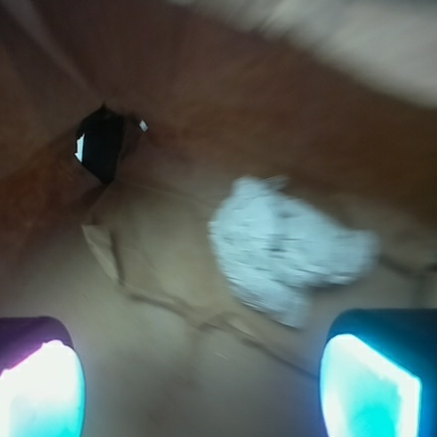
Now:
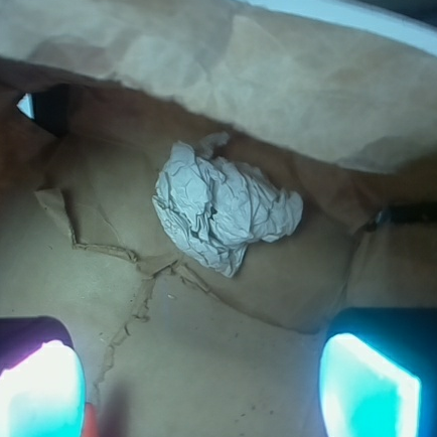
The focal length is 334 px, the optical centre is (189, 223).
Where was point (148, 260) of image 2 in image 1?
[196, 309]
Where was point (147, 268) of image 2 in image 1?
[195, 317]
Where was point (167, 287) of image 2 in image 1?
[216, 344]
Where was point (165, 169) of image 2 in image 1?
[224, 205]
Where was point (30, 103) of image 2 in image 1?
[82, 142]
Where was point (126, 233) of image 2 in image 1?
[171, 280]
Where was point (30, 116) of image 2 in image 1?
[79, 157]
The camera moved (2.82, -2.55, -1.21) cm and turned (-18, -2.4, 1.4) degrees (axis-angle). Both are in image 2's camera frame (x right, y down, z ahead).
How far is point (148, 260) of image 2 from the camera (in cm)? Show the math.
In image 1: (196, 309)
Lens distortion: small
With the camera's turn undone = (196, 309) rotated by (18, 2.4, -1.4) degrees = (210, 202)
Disparity in x = 210 - 148 = 62 px
Pixels from centre = 210 - 189 = 21 px
Depth = (focal length * move right - pixels from centre * move ahead) / disparity = (334 * 2.82 - 21 * (-1.21)) / 62 = (941.88 - (-25.41)) / 62 = 967.29 / 62 = 15.6 cm
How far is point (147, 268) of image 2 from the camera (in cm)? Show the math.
In image 1: (195, 317)
Lens distortion: small
With the camera's turn undone = (195, 317) rotated by (18, 2.4, -1.4) degrees = (210, 209)
Disparity in x = 210 - 147 = 63 px
Pixels from centre = 210 - 189 = 21 px
Depth = (focal length * move right - pixels from centre * move ahead) / disparity = (334 * 2.82 - 21 * (-1.21)) / 63 = (941.88 - (-25.41)) / 63 = 967.29 / 63 = 15.4 cm
